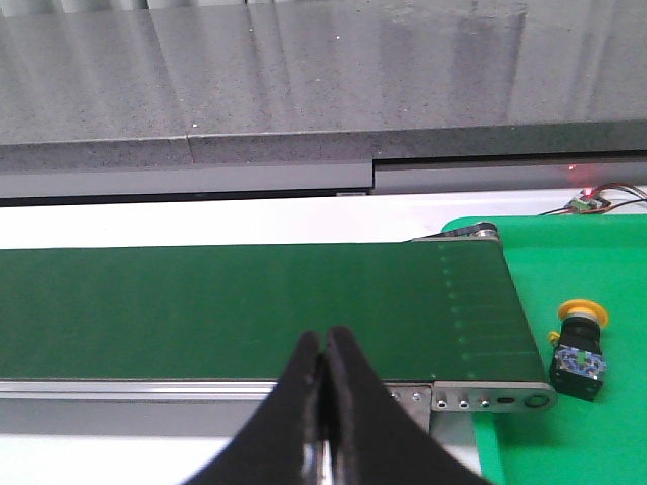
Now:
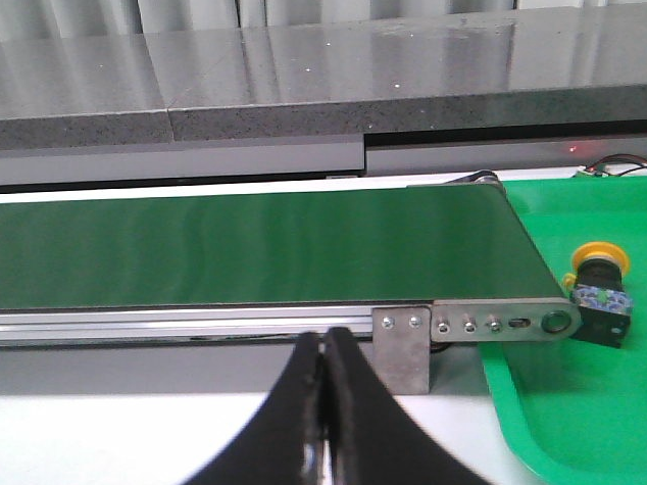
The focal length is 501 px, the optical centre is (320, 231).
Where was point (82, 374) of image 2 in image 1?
[131, 414]
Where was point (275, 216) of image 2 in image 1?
[294, 273]
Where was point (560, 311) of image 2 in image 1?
[540, 394]
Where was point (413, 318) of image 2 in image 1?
[416, 394]
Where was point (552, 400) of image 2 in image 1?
[530, 454]
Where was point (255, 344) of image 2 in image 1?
hidden
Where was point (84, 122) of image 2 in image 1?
[107, 146]
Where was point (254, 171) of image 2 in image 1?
[268, 188]
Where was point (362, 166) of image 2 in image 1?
[371, 185]
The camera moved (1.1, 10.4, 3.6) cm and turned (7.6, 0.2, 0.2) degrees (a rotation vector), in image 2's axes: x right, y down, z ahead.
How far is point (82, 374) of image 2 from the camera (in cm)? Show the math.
Match in image 1: (131, 414)
Lens distortion: small
With the camera's turn undone = (131, 414) rotated by (-7.6, -0.2, -0.2) degrees = (118, 495)
Disparity in y = 495 - 374 = 121 px
Pixels from centre = 495 - 231 = 264 px
Depth = (focal length * move down - pixels from centre * move ahead) / disparity = (501 * 10.4 - 264 * 3.6) / 121 = (5210.4 - 950.4) / 121 = 4260 / 121 = 35.2 cm
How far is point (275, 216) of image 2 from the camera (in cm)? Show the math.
Match in image 1: (294, 273)
Lens distortion: small
With the camera's turn undone = (294, 273) rotated by (-7.6, -0.2, -0.2) degrees = (292, 341)
Disparity in y = 341 - 216 = 125 px
Pixels from centre = 341 - 231 = 110 px
Depth = (focal length * move down - pixels from centre * move ahead) / disparity = (501 * 10.4 - 110 * 3.6) / 125 = (5210.4 - 396) / 125 = 4814.4 / 125 = 38.5 cm
